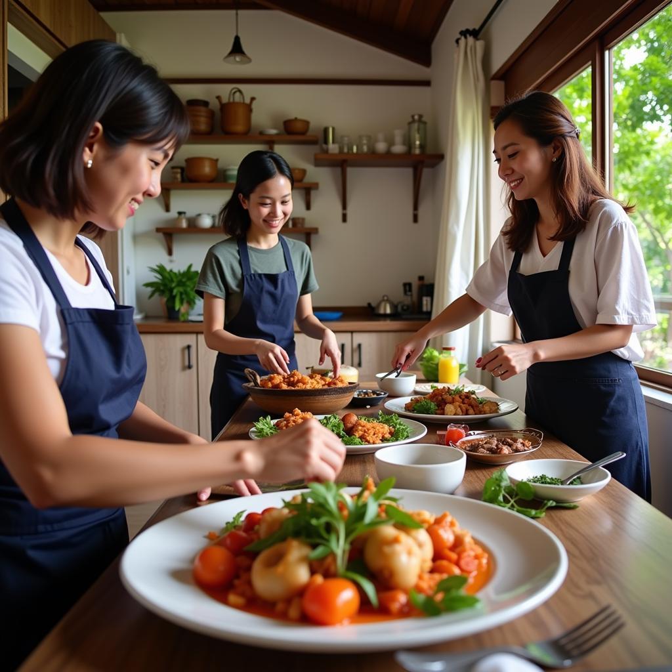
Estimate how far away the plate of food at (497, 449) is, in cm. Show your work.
Edges: (452, 445), (542, 440)
Real span across the line of sight ≈ 19.0 cm
Apparent span = √((542 − 452)² + (445 − 440)²) = 90 px
Focal length ≈ 650 px
Depth = focal length × real span / apparent span = 650 × 19.0 / 90 = 137.2 cm
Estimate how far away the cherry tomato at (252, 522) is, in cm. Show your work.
Edges: (251, 512), (251, 531)
Real span across the line of sight ≈ 2.6 cm
Apparent span = 531 − 512 = 19 px
Depth = focal length × real span / apparent span = 650 × 2.6 / 19 = 88.9 cm
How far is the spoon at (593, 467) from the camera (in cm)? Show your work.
Edges: (561, 482), (624, 452)
Real span across the line of sight ≈ 12.3 cm
Apparent span = √((624 − 561)² + (482 − 452)²) = 70 px
Depth = focal length × real span / apparent span = 650 × 12.3 / 70 = 114.2 cm
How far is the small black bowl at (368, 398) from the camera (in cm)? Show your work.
Edges: (352, 397), (386, 398)
Real span across the line of sight ≈ 10.0 cm
Apparent span = √((386 − 352)² + (398 − 397)²) = 34 px
Depth = focal length × real span / apparent span = 650 × 10.0 / 34 = 191.2 cm
